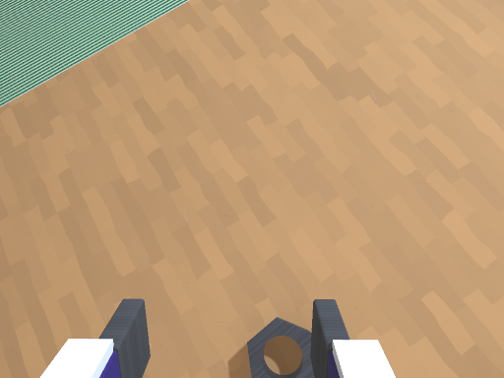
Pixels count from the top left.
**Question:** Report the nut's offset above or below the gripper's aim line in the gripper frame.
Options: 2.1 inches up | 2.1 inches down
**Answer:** 2.1 inches down

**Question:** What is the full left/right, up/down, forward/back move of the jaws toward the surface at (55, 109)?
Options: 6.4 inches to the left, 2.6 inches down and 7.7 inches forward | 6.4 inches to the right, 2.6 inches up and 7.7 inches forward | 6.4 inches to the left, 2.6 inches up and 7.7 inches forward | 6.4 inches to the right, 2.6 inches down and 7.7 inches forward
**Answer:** 6.4 inches to the left, 2.6 inches up and 7.7 inches forward

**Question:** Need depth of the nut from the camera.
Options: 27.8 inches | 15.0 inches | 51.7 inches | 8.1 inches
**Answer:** 8.1 inches

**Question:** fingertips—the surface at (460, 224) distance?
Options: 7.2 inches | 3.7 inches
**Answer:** 7.2 inches

